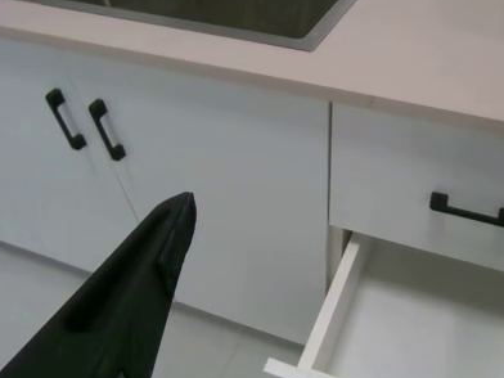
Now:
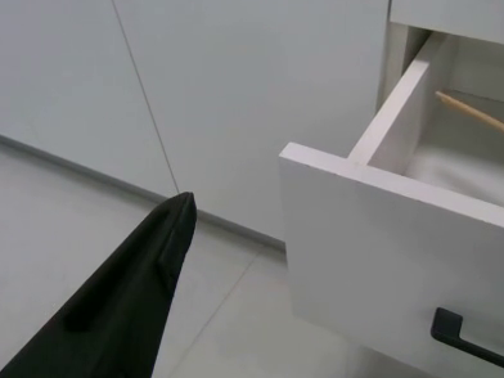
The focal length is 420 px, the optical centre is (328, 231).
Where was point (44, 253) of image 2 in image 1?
hidden
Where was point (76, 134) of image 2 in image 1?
[80, 252]
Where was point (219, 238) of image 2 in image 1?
[205, 321]
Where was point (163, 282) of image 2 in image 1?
on the gripper
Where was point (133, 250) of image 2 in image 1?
on the gripper
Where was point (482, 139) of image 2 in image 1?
[405, 268]
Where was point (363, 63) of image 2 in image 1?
[313, 244]
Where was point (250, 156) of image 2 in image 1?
[232, 281]
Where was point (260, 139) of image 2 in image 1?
[239, 273]
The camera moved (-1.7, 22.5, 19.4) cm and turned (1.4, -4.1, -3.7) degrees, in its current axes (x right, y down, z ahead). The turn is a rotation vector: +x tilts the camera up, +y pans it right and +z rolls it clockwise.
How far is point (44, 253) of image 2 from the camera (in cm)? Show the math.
In image 1: hidden, so can't triangulate
Depth: about 83.7 cm
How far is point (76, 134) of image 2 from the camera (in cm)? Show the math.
In image 1: (80, 252)
Lens distortion: small
Corrected for the turn = (80, 252) rotated by (-1.4, 4.1, 3.7) degrees = (118, 247)
Parallax in y = 247 - 134 = 113 px
Pixels from centre = 247 - 231 = 16 px
Depth = (focal length * move down - pixels from centre * move ahead) / parallax = (420 * 22.5 - 16 * 19.4) / 113 = (9450 - 310.4) / 113 = 9139.6 / 113 = 80.9 cm
